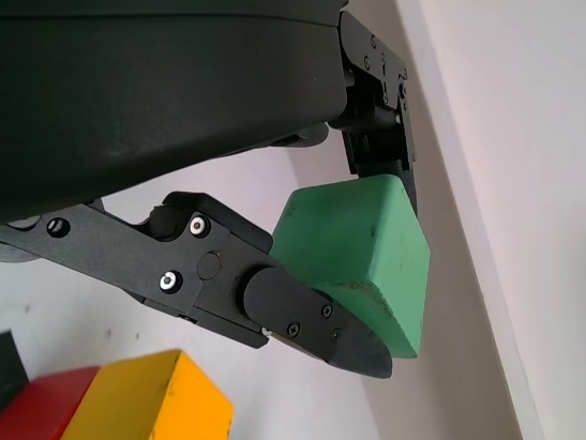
How far away from the viewer does the surface at x=516, y=78 sit? Tell me briefly. Roughly 0.541 m.
The surface at x=472, y=208 is how far from the camera? Answer in a sentence. That's 0.579 m.
Camera-to-surface at x=562, y=42 range? Answer in a sentence. It's roughly 0.521 m from the lens.
Tell me the distance from the viewpoint to the surface at x=536, y=180. Answer in a sentence. It's roughly 0.560 m from the lens.
As seen in the photo, which lies farther from the camera: the surface at x=433, y=5 or the surface at x=363, y=403? Tell me briefly. Probably the surface at x=363, y=403.
What is the true 3D distance from the surface at x=536, y=180 to the surface at x=562, y=42? Answer in a sentence. It's about 0.182 m.
Tell me the distance between the surface at x=463, y=344 and the surface at x=363, y=403. Tell me briefly. Looks like 0.200 m.
Report the depth value at the surface at x=463, y=344. Answer in a sentence. The camera is 0.627 m from the surface at x=463, y=344.
